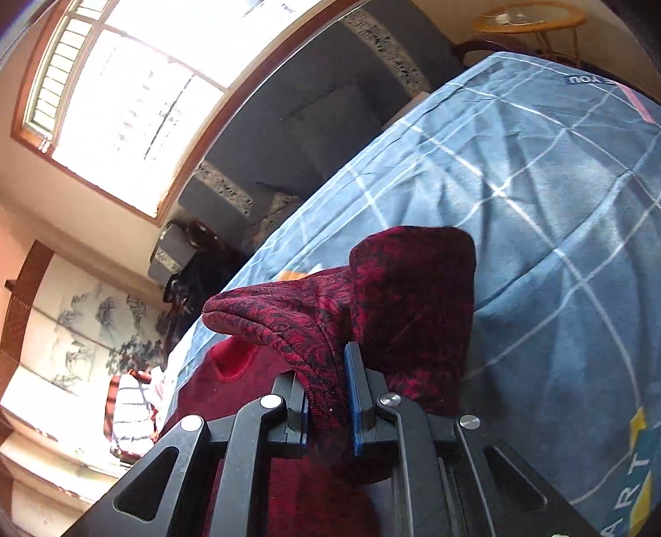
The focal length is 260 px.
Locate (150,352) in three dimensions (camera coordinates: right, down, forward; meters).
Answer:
(-1.491, 0.674, 1.709)

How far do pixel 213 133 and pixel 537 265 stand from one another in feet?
4.842

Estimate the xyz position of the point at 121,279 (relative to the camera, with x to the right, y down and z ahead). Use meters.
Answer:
(-1.777, 0.065, 1.709)

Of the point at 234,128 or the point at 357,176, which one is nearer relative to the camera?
the point at 357,176

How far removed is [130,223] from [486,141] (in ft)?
6.747

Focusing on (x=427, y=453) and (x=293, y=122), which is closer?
(x=427, y=453)

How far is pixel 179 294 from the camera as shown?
1.085 m

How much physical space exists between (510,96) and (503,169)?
0.491 feet

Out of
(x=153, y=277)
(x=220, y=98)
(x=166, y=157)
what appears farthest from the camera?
(x=153, y=277)

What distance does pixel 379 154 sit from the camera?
381mm

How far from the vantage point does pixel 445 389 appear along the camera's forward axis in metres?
0.111

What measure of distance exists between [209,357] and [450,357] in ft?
1.471

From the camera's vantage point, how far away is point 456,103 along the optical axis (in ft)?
0.984

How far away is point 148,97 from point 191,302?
4.332 ft

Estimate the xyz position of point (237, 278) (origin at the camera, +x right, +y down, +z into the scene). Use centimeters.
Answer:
(-21.1, 2.0, 57.0)

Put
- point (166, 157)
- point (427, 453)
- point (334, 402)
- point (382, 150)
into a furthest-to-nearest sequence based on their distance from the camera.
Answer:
point (166, 157) > point (382, 150) > point (334, 402) > point (427, 453)

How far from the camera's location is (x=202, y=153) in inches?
48.84

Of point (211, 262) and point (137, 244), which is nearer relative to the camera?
point (211, 262)

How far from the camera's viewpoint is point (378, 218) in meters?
0.311

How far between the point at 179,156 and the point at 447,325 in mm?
1849

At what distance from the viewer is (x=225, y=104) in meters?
1.075

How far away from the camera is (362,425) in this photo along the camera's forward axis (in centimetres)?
7.1

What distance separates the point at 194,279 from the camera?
1.115 meters
